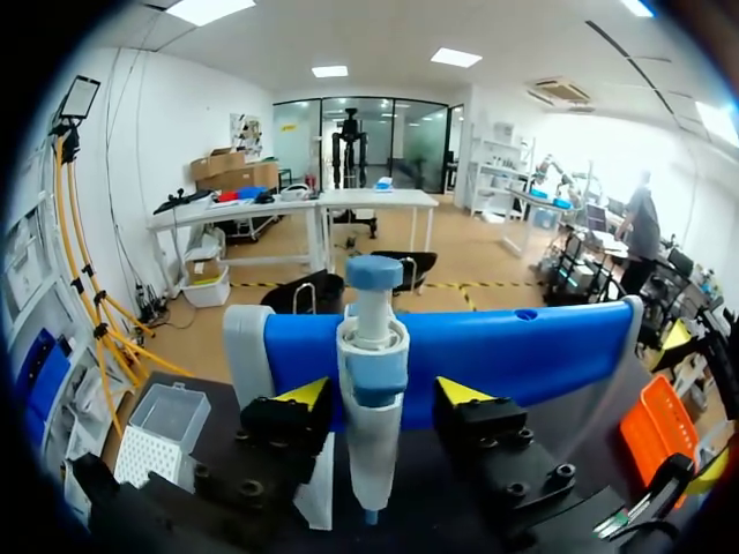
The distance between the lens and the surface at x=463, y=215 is 4.0 m.
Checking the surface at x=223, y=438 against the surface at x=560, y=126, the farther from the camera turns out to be the surface at x=560, y=126.
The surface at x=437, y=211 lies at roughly 4.1 m from the camera.
